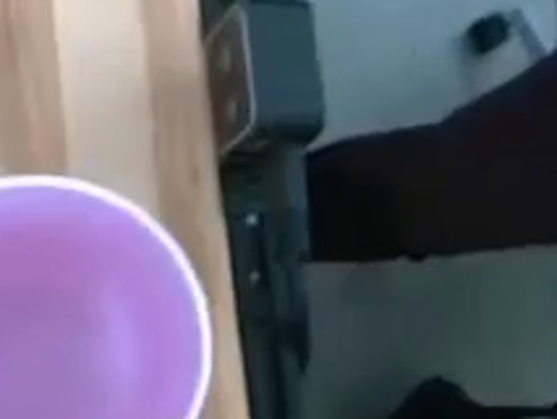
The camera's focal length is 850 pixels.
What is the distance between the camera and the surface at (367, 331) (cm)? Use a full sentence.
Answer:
In camera coordinates, the surface at (367, 331) has a depth of 122 cm.
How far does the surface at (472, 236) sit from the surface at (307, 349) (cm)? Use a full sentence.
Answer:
Measured in 3D, the distance from the surface at (307, 349) to the surface at (472, 236) is 50 cm.
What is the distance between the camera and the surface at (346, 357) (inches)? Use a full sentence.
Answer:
The estimated depth of the surface at (346, 357) from the camera is 47 in.
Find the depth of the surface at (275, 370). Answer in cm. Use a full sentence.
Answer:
The surface at (275, 370) lies at roughly 32 cm from the camera.
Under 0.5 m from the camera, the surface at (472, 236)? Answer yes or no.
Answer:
no
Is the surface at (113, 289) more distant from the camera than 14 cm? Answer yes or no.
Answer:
yes
